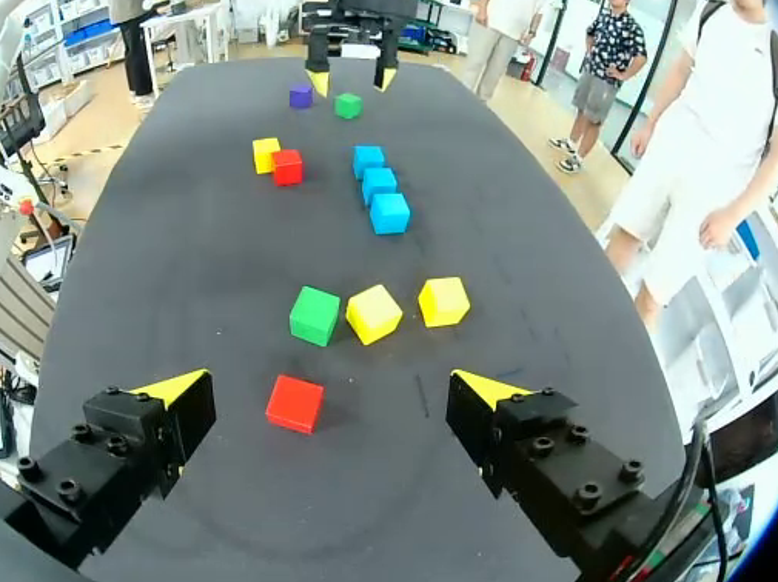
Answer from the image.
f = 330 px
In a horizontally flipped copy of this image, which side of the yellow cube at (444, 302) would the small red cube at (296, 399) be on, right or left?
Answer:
right
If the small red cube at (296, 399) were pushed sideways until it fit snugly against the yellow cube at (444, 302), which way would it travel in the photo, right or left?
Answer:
right
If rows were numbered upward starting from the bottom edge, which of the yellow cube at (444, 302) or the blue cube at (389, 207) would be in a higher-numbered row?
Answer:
the blue cube
